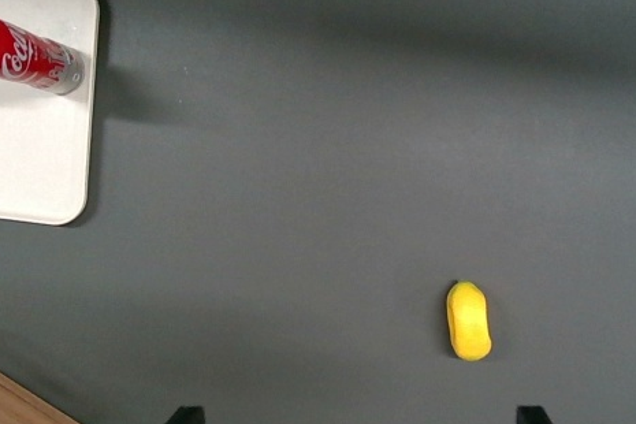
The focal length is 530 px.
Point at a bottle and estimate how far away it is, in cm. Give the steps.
Position in the image: (8, 49)
Edges: (2, 77), (19, 28)
Size in pixels = √((19 - 2)² + (77 - 28)²) = 52 px
Actual size ≈ 4.8 cm
Depth = focal length × actual size / size in pixels = 530 × 4.8 / 52 = 48.9 cm
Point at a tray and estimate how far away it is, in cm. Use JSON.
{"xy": [11, 153], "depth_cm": 57.8}
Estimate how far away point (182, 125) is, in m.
0.581
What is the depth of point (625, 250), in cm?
60.5
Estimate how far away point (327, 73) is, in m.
0.579
